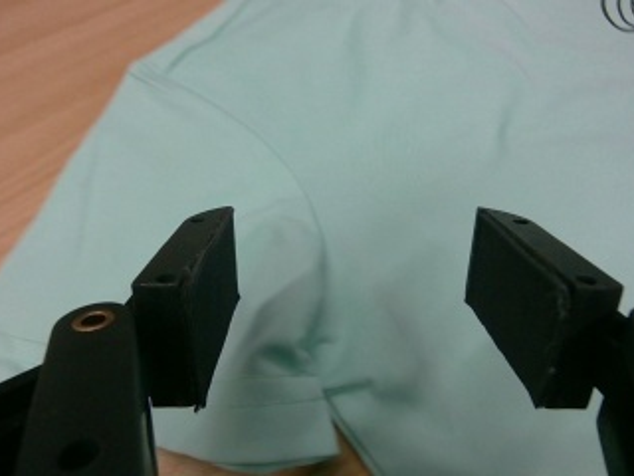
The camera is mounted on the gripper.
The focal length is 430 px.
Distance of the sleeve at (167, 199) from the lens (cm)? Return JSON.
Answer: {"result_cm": 15.6}
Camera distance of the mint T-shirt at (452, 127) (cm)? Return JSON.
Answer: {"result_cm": 16.8}
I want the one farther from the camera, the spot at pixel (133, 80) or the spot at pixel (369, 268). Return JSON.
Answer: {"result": "spot at pixel (133, 80)"}
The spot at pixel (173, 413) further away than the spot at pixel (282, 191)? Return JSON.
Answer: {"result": false}
